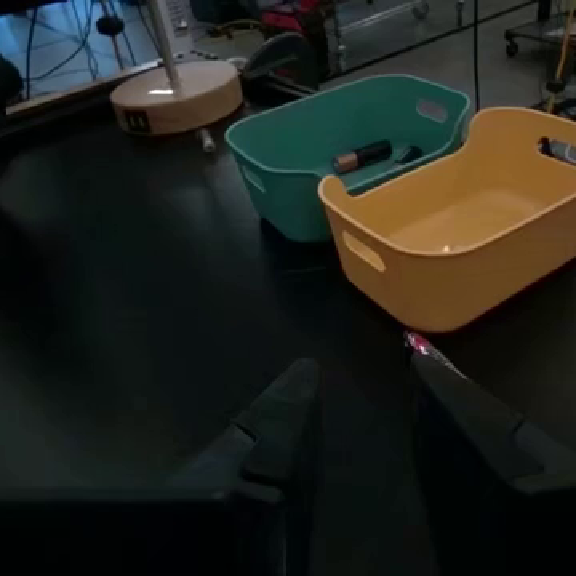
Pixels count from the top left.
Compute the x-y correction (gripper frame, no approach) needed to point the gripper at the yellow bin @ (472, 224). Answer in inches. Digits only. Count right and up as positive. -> (+3.8, -0.9)
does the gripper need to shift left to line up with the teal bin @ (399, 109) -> no
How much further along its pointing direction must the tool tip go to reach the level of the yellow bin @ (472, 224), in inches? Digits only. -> 9.1
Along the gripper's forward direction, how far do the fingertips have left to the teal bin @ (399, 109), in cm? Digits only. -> 33.4
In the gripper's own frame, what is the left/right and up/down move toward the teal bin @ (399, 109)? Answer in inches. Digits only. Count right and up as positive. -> (+2.5, +1.8)
